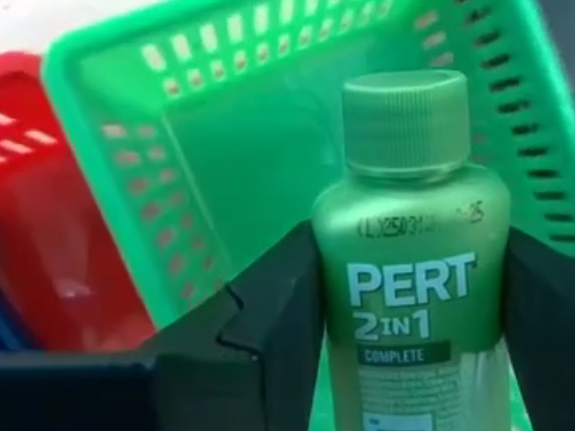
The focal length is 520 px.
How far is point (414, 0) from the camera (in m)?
0.171
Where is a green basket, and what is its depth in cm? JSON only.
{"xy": [199, 103], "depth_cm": 16.3}
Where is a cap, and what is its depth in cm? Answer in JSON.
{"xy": [404, 120], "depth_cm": 8.3}
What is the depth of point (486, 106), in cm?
16.7
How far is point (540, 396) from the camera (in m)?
0.082
